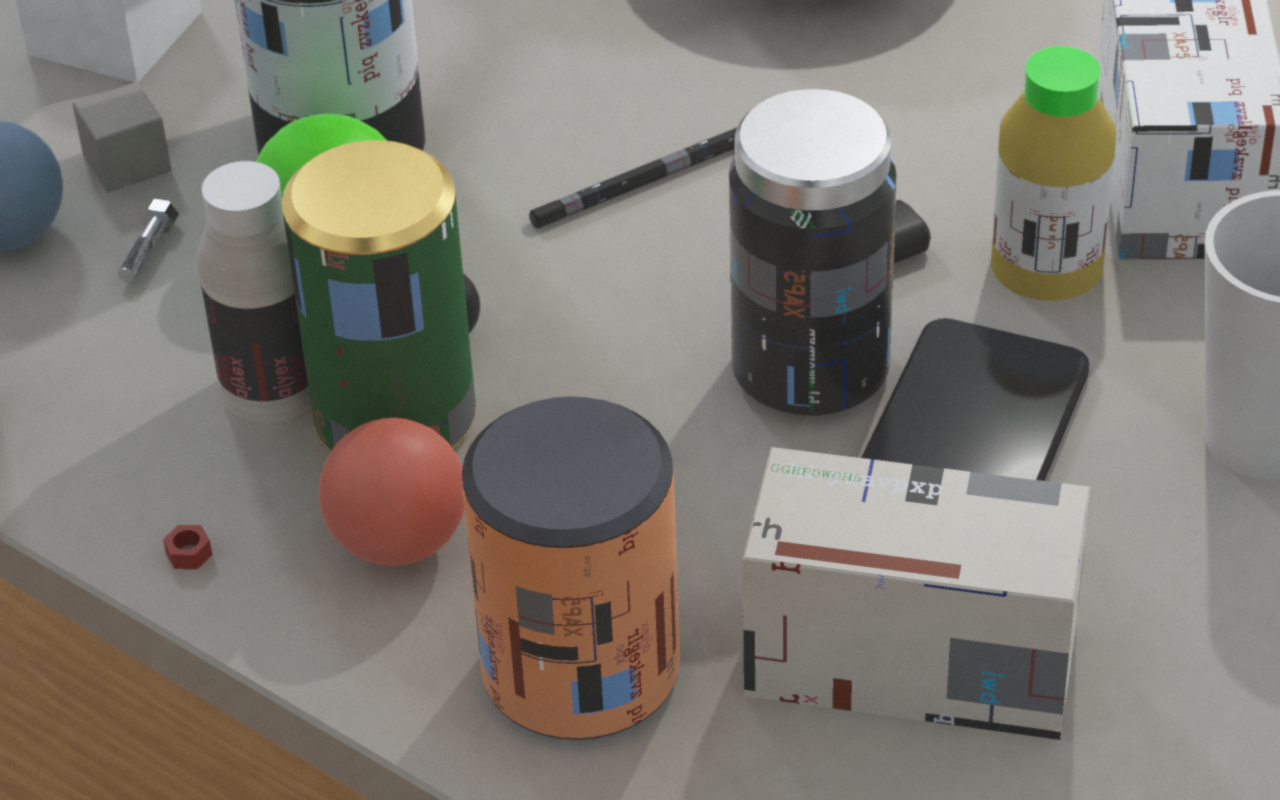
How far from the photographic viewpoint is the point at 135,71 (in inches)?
54.24

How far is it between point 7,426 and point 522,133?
27.7cm

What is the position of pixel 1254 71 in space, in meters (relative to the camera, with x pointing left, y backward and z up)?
(-0.257, -1.245, 0.138)

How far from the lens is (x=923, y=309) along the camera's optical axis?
4.108 feet

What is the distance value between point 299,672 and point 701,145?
0.338 meters

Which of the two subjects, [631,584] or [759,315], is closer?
[631,584]

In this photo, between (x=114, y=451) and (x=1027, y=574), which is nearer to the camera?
(x=1027, y=574)

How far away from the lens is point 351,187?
3.708 feet

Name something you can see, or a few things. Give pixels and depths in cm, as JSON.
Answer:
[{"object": "nut", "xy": [185, 539], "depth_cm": 116.3}]

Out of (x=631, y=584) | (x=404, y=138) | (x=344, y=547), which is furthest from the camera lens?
(x=404, y=138)

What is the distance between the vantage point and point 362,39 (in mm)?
1266

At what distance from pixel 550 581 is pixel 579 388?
0.210 meters

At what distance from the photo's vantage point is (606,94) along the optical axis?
4.482ft

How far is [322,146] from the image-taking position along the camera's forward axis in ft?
4.066

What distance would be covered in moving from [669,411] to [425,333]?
4.72 inches

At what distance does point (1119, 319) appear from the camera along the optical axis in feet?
4.081

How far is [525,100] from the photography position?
4.478 ft

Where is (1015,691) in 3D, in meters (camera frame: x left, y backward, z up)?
(-0.135, -1.066, -0.105)
